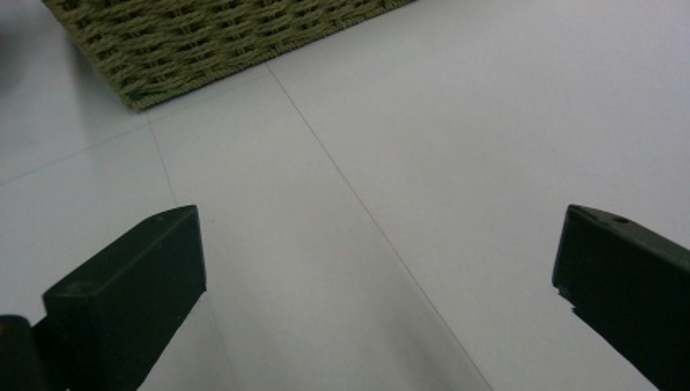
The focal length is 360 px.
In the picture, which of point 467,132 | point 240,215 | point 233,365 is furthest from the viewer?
point 467,132

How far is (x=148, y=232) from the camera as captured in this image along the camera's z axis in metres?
0.074

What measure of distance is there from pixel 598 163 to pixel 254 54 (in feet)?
0.758

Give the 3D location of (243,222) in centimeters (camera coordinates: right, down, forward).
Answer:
(-5.5, 1.5, 19.3)

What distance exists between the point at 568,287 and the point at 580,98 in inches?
7.36

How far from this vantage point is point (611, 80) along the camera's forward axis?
0.756 feet

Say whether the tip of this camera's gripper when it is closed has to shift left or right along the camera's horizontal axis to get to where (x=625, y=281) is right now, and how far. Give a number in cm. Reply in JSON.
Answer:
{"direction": "right", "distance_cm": 4.9}

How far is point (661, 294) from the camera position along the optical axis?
0.065 m

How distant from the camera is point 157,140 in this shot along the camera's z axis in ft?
0.758

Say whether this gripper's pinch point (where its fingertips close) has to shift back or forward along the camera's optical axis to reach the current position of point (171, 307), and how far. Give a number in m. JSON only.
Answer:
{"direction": "back", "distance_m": 0.039}

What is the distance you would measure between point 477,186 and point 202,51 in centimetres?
19.6

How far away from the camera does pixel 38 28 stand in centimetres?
31.5

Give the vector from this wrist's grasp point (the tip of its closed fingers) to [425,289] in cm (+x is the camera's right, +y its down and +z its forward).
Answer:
(2.9, 3.8, 5.3)

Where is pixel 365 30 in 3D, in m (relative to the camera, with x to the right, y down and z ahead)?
(0.017, -0.130, 0.279)

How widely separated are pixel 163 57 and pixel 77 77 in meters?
0.102

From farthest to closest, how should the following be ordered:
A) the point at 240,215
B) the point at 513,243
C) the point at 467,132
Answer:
the point at 467,132, the point at 240,215, the point at 513,243

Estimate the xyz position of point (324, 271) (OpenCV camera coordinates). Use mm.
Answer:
(-10, 37, 174)

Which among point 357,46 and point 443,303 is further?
point 357,46

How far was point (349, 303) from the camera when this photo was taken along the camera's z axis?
6.50 inches

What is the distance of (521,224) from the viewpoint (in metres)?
0.180

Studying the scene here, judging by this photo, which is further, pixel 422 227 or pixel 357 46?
pixel 357 46

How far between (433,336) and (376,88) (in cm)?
16.1

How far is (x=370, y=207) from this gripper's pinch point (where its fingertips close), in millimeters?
79

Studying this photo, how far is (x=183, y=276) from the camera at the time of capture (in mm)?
79

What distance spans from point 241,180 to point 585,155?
7.80 inches

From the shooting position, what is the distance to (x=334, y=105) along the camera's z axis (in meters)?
0.236
